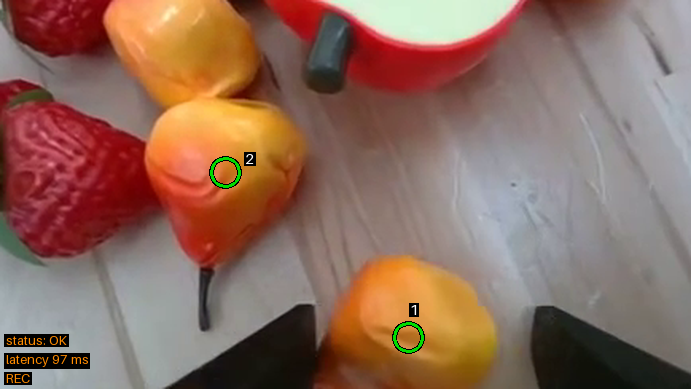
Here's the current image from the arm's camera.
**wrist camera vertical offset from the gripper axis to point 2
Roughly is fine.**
3 centimetres up

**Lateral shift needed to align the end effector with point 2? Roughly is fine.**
4 centimetres left

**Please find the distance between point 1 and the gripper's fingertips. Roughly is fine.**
approximately 2 centimetres

